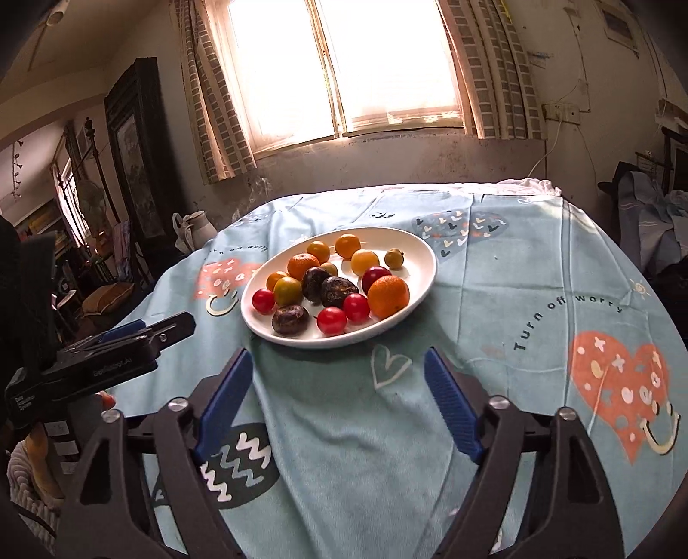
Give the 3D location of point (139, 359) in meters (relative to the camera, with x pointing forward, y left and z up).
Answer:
(0.116, 0.117, -0.046)

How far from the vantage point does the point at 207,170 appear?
3.701 feet

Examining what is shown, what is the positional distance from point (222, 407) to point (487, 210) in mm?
482

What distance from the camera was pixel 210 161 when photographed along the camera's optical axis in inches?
41.72

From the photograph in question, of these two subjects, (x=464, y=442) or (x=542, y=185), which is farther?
(x=542, y=185)

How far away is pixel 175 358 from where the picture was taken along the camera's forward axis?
11.85 inches

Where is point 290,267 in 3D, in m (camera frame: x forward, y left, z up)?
(0.370, 0.071, 0.019)

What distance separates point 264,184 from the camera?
3.995 ft

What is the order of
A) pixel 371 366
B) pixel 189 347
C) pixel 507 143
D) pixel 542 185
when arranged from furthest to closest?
1. pixel 507 143
2. pixel 542 185
3. pixel 189 347
4. pixel 371 366

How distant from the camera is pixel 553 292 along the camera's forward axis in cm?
23.5

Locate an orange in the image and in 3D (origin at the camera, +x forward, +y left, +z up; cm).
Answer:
[388, 295], at (26.1, -4.7, -1.5)

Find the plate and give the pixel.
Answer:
[424,257]

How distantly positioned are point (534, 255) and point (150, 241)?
208.4 centimetres

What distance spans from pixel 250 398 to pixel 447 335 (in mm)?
207

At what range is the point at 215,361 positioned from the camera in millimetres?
290

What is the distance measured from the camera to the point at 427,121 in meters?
0.914

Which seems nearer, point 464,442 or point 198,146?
point 464,442

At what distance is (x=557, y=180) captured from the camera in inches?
31.60

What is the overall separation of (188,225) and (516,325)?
1229mm
